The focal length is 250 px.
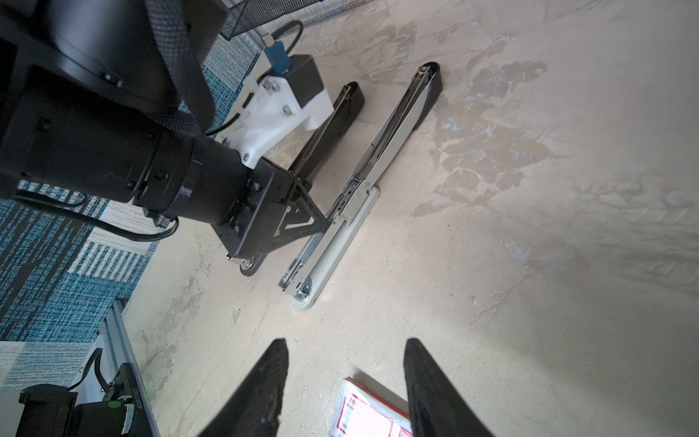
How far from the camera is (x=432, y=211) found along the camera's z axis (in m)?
0.23

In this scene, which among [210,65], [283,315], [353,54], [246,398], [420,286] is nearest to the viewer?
[246,398]

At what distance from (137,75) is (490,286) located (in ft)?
0.79

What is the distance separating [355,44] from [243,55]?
43.4cm

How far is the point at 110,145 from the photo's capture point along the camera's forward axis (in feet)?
0.41

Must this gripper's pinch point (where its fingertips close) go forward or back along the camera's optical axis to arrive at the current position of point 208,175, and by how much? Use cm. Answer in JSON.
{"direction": "forward", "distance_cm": 6.7}

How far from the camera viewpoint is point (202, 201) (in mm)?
163

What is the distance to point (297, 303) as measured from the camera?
27.2 centimetres

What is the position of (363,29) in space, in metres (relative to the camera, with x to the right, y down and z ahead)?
(0.030, -0.293, 0.413)

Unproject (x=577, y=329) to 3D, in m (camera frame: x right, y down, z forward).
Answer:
(0.145, 0.066, 0.153)

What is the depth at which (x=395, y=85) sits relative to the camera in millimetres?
322

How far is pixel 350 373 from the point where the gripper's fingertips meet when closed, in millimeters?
150

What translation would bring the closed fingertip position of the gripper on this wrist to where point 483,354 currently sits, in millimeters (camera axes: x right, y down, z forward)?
(99, 42, 80)

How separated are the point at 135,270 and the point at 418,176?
2.330 feet

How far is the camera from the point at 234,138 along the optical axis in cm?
20.0

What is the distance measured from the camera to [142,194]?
141 millimetres

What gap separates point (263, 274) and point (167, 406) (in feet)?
0.73

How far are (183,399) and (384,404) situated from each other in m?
0.30

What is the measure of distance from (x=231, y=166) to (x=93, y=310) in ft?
2.22

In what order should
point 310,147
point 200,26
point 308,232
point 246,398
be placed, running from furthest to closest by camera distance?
point 310,147, point 308,232, point 200,26, point 246,398

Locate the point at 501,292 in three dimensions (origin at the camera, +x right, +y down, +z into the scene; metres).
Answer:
(0.115, 0.053, 0.181)

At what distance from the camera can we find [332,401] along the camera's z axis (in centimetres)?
22.0

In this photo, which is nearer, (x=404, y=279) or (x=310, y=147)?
(x=404, y=279)

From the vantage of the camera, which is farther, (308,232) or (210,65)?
(210,65)

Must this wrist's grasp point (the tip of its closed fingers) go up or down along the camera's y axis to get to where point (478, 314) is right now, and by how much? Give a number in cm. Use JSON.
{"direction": "down", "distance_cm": 1.9}

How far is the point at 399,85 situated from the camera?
0.32 metres

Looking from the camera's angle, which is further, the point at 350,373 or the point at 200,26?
the point at 350,373
